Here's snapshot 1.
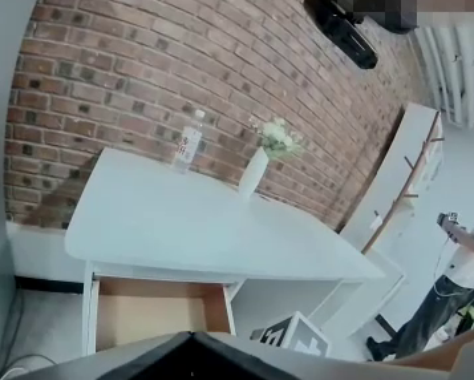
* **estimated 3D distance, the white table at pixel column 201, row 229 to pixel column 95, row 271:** 203 mm
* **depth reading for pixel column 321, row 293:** 700 mm
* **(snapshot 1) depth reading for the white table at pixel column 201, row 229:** 368 mm
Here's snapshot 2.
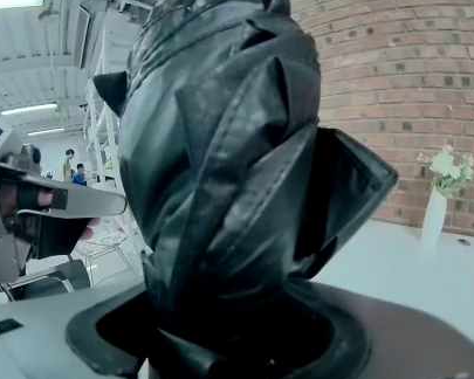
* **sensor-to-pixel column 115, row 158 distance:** 895 mm
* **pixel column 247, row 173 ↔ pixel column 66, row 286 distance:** 1091 mm
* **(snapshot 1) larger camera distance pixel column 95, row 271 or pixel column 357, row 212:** Pixel column 357, row 212
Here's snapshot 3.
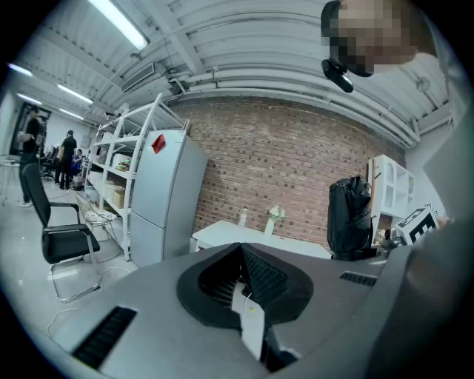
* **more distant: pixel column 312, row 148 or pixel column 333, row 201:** Pixel column 312, row 148
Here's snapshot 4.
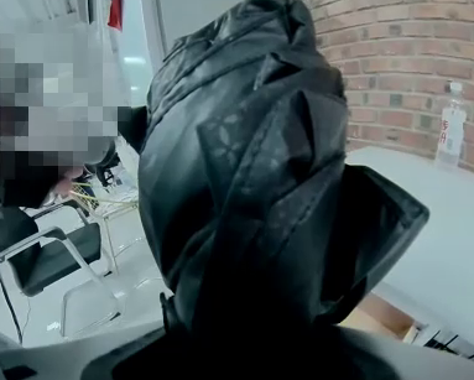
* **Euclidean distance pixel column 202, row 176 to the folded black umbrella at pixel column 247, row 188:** 16 mm
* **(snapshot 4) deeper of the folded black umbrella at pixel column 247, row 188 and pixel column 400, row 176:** Pixel column 400, row 176
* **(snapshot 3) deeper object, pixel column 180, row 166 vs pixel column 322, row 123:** Pixel column 322, row 123
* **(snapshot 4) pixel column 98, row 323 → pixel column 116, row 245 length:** 825 mm
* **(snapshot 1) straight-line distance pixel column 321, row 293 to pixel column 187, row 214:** 624 mm
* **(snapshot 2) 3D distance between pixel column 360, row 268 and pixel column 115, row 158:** 1243 mm
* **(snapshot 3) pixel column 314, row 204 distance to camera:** 1142 mm
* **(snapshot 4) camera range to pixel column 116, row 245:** 1498 mm
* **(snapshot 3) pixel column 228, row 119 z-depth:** 1414 mm
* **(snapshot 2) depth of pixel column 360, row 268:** 446 mm
